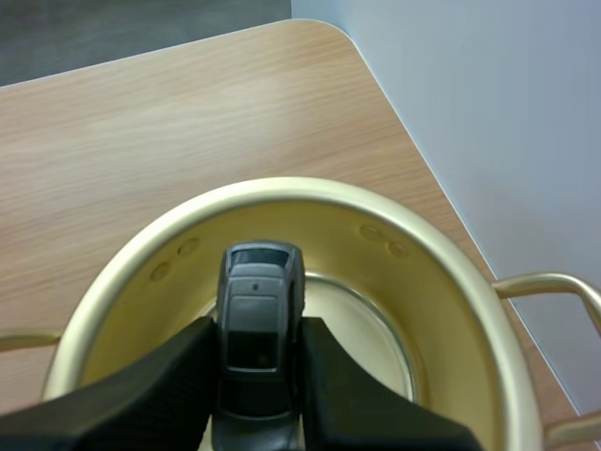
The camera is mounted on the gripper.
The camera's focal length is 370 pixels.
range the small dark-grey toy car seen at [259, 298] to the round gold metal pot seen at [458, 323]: 8.2 cm
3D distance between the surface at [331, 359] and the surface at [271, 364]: 2.3 cm
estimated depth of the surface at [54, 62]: 131.9 cm
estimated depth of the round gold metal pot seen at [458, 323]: 14.0 cm
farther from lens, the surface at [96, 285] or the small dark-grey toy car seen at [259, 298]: the surface at [96, 285]
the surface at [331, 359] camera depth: 8.4 cm
